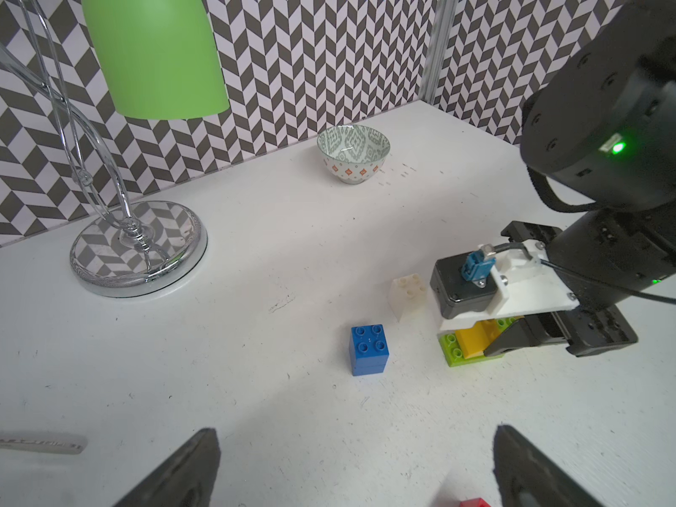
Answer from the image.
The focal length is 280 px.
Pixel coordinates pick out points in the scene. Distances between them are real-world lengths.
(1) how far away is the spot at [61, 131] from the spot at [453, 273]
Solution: Around 12.4 inches.
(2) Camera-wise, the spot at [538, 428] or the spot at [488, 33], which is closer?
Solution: Pretty sure it's the spot at [538, 428].
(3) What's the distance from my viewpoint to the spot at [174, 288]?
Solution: 12.8 inches, roughly.
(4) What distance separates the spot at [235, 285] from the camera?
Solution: That's 13.1 inches.
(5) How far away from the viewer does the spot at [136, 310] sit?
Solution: Approximately 11.9 inches.
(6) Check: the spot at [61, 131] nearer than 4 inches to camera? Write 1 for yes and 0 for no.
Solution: 0
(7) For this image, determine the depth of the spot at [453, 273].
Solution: Looks like 7.3 inches.
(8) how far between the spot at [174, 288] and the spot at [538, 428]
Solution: Approximately 15.6 inches.
